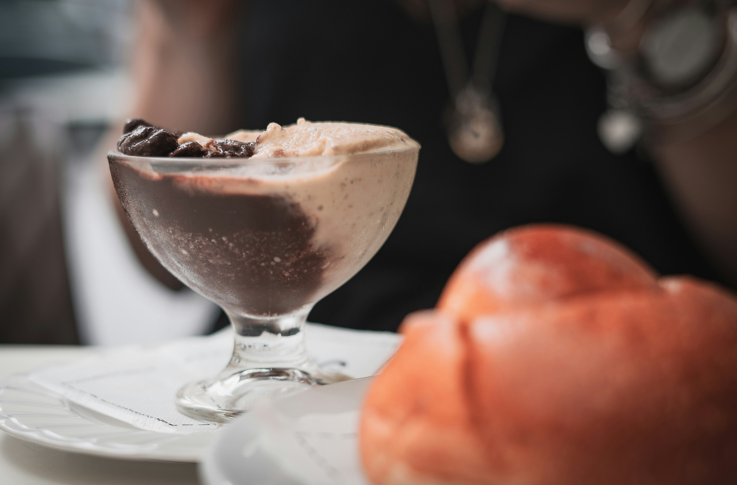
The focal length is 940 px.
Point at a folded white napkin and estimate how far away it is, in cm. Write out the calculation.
Position in the image: (188, 362)
Opposite edges: (32, 380), (400, 341)
Apparent size = sqrt((400 - 32)**2 + (380 - 341)**2) = 370 px
Physical size ~ 12.1 cm
Distance from the camera = focal length * physical size / apparent size = 940 * 12.1 / 370 = 30.7 cm
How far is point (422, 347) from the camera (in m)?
0.182
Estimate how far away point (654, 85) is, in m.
0.463
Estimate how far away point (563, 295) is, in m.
0.182
